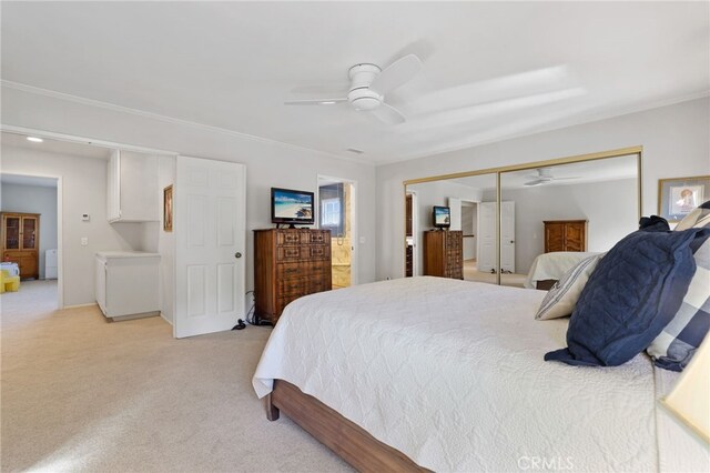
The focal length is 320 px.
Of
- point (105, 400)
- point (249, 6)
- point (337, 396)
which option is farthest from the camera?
point (105, 400)

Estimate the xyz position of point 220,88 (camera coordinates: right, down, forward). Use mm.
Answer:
(-1190, -1307, 2812)

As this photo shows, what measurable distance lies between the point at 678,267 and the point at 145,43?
301 centimetres

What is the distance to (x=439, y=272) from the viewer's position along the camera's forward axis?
4.95 meters

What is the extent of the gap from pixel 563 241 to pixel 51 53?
5.09 meters

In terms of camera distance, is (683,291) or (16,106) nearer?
(683,291)

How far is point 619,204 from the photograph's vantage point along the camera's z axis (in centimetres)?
339

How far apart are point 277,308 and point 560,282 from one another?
10.3 feet

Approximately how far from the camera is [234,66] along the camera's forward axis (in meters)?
2.45

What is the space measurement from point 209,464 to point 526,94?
3634 millimetres

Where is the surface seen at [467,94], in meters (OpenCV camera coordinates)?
(1.04, -1.30, 2.93)

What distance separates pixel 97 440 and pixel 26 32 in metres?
2.58

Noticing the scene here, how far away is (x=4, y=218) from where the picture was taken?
763 centimetres

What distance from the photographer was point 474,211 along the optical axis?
4.55m

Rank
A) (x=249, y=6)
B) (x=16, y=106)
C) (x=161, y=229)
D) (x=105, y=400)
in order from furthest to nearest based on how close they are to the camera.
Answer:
(x=161, y=229)
(x=16, y=106)
(x=105, y=400)
(x=249, y=6)

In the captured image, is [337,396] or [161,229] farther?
[161,229]

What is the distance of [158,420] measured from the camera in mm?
2014

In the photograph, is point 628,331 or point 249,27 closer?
point 628,331

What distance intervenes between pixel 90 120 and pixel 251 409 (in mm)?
3129

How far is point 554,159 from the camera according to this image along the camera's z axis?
3.79 metres

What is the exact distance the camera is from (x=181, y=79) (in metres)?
2.66

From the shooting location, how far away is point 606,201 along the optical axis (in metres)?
3.49

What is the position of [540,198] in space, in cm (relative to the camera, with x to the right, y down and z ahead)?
(233, -48, 399)
